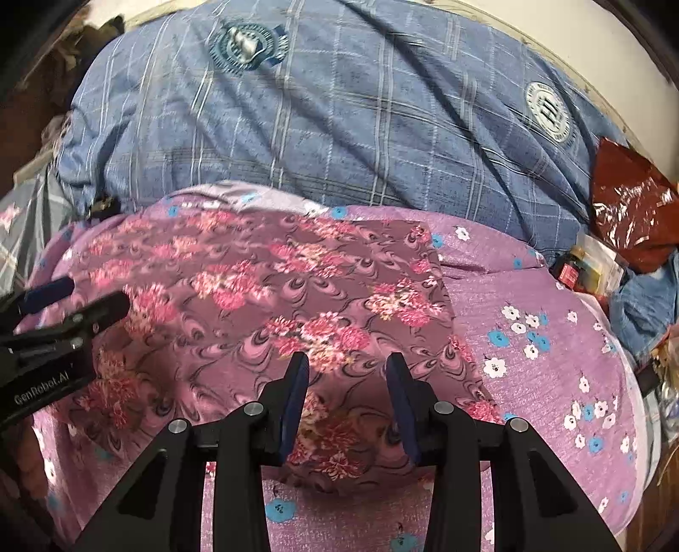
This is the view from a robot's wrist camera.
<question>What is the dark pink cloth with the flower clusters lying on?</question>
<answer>It is lying on a lilac cloth with small white and blue flowers.</answer>
<question>How far back from the surface at (219, 257) is the surface at (425, 266) along the optical axis?</question>
<answer>About 1.5 in.</answer>
<question>What is the distance between the camera and the surface at (180, 312)?</question>
<answer>About 7.3 in.</answer>
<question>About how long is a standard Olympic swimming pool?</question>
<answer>A standard Olympic swimming pool is 50 metres long.</answer>
<question>Range to the garment located at (263, 306)?</question>
<answer>About 8.2 in.</answer>
<question>Tell me the distance from the camera to the lilac flowered sheet located at (543, 340).</question>
<answer>About 9.8 in.</answer>
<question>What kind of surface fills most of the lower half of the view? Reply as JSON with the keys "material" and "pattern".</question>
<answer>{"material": "fabric", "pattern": "floral"}</answer>
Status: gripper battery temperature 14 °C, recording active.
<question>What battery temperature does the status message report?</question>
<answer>The status message reports a battery temperature of 14 °C.</answer>
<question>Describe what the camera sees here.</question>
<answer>Patterned fabrics fill most of the view, with a mauve and pink floral cloth spread over a lilac one and a blue checked cloth with round emblems behind them. Black gripper fingers reach in from the bottom, and another black gripper marked GenRobot.AI is at the left. A shiny reddish-brown bag and some clutter sit at the right edge.</answer>
